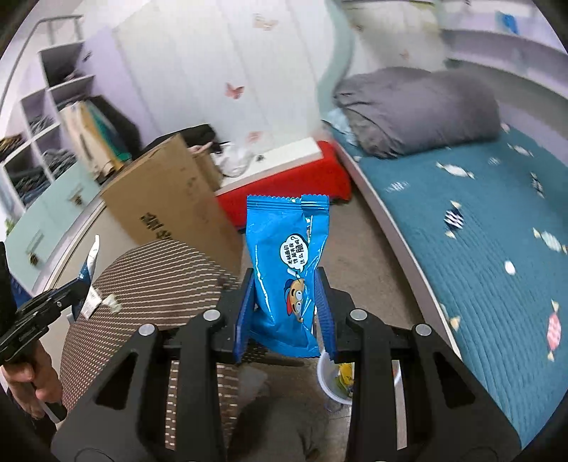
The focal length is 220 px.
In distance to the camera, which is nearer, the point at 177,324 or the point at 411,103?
the point at 177,324

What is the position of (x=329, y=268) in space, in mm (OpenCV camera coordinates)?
(229, 249, 1082)

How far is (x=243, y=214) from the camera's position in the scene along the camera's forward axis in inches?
53.90

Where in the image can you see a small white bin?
(332, 382)

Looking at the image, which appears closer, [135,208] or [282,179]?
[135,208]

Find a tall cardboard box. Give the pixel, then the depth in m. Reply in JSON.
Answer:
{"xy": [167, 199], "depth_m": 0.885}

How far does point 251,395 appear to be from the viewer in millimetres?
344

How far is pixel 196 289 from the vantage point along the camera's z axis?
30.0 cm

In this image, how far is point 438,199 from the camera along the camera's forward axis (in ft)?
1.988

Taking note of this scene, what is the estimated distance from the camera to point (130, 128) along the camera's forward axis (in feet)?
3.591

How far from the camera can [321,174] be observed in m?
1.245

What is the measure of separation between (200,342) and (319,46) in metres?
1.518

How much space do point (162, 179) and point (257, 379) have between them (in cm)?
82.0

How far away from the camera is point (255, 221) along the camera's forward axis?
0.408 feet

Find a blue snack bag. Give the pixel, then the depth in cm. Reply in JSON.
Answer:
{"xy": [288, 263], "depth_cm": 11.6}

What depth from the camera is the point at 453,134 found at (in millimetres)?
727

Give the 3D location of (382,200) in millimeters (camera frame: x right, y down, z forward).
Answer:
(349, -68, 731)

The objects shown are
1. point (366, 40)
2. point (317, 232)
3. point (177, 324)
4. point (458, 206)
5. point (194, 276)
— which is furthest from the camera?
point (366, 40)

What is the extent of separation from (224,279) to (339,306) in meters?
0.277

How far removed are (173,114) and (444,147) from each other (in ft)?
5.406
